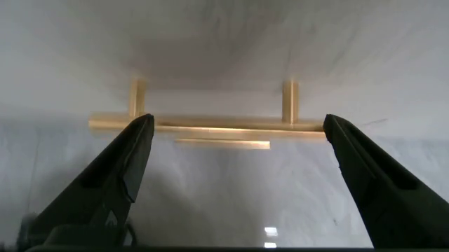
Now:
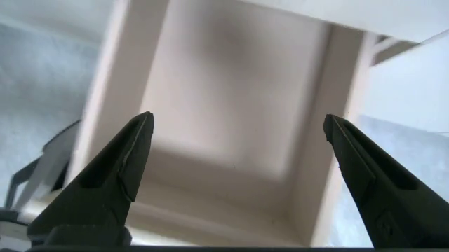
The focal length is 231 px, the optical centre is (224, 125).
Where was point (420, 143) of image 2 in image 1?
out of view
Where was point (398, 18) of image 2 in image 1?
out of view
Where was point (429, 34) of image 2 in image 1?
out of view
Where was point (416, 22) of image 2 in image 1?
out of view
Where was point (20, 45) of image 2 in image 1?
out of view
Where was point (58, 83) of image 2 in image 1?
out of view
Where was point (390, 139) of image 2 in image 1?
out of view
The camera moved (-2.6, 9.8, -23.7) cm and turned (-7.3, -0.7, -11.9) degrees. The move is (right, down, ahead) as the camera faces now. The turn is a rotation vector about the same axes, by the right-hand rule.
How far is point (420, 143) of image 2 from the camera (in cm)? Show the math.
Same point in image 1: out of view, so can't triangulate
Depth ≈ 75.7 cm
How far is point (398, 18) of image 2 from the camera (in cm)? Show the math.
Same point in image 1: out of view, so can't triangulate
Depth ≈ 21.8 cm
